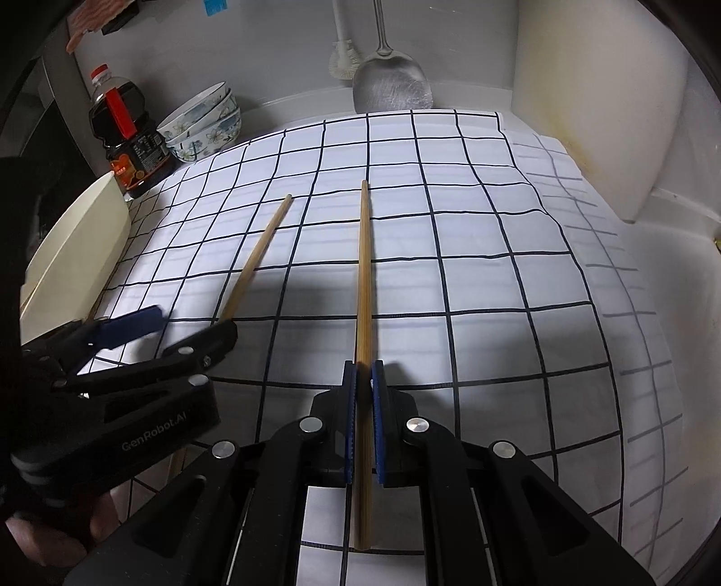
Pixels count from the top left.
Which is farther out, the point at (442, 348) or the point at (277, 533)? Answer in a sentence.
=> Looking at the point at (442, 348) and the point at (277, 533), the one further back is the point at (442, 348).
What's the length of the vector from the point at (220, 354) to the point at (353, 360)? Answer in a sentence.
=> Between the point at (220, 354) and the point at (353, 360), the distance is 7.1 centimetres.
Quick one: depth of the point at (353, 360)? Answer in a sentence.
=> In camera coordinates, the point at (353, 360) has a depth of 13.6 centimetres.
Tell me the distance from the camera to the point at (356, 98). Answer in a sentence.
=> The camera is separated from the point at (356, 98) by 25.7 centimetres.
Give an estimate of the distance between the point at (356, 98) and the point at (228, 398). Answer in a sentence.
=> distance from the point at (356, 98) to the point at (228, 398) is roughly 32.4 centimetres
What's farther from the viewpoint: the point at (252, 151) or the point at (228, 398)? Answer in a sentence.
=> Between the point at (252, 151) and the point at (228, 398), the one lying at greater depth is the point at (252, 151).
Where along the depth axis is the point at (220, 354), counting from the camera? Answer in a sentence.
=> Looking through the camera, the point at (220, 354) is about 13.3 centimetres away.
